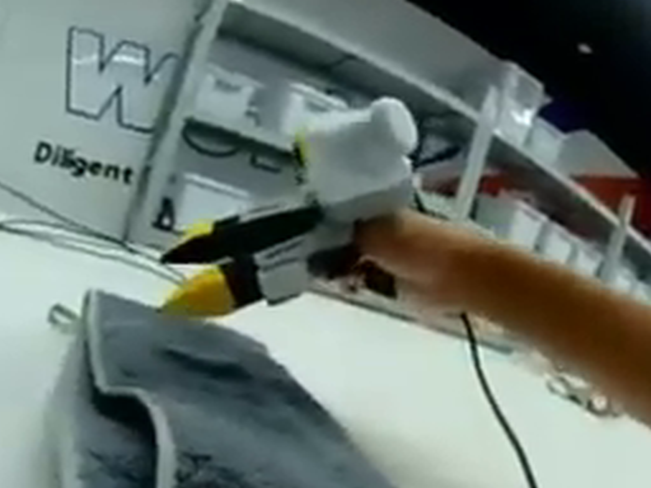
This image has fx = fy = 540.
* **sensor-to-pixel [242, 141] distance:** 2.9 meters
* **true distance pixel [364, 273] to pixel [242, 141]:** 2.6 meters
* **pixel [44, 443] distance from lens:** 0.2 meters
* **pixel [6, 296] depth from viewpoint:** 0.4 meters
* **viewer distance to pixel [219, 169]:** 2.9 meters
